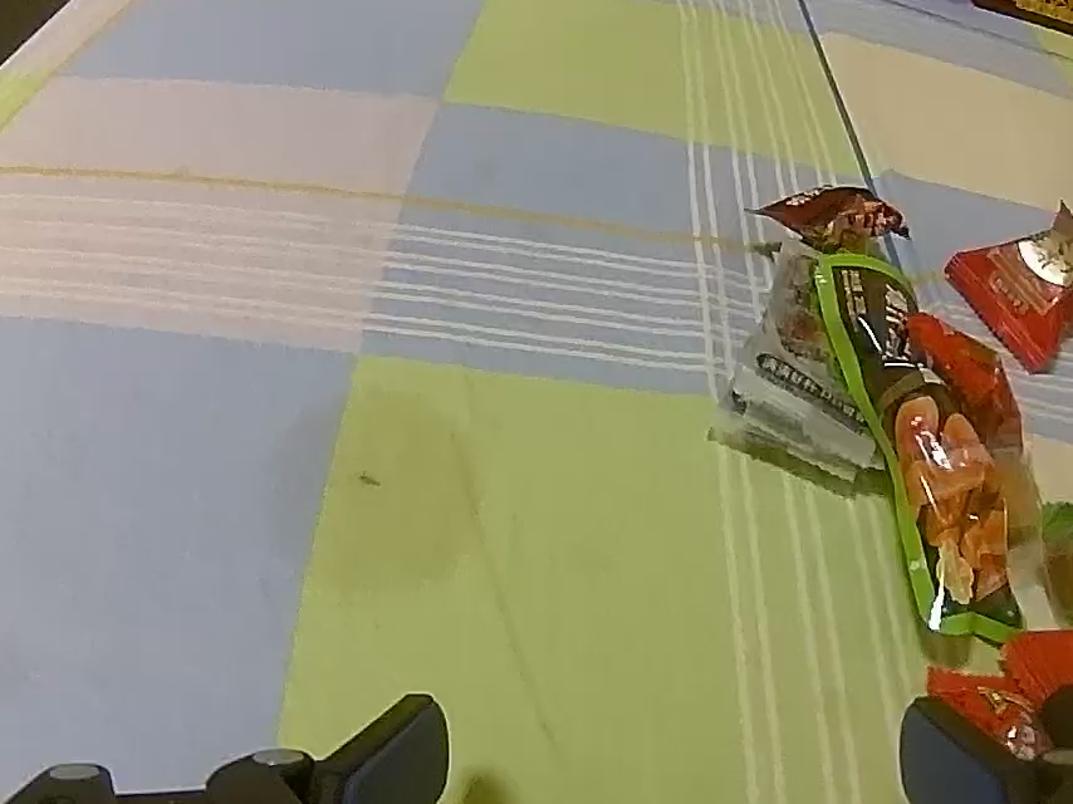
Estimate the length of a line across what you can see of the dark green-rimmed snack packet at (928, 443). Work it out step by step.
True size ≈ 2.5 cm
Opposite edges: (883, 458), (974, 429)
Size in pixels = √((974 − 883)² + (458 − 429)²) = 96 px
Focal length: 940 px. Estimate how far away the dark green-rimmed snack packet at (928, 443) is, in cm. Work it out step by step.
Depth = focal length × true size / size in pixels = 940 × 2.5 / 96 = 24.5 cm
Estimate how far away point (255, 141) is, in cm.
30.2
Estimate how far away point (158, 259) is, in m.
0.255
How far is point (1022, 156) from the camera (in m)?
0.421
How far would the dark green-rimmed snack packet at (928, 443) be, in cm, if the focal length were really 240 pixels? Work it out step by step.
Depth = focal length × true size / size in pixels = 240 × 2.5 / 96 = 6.2 cm
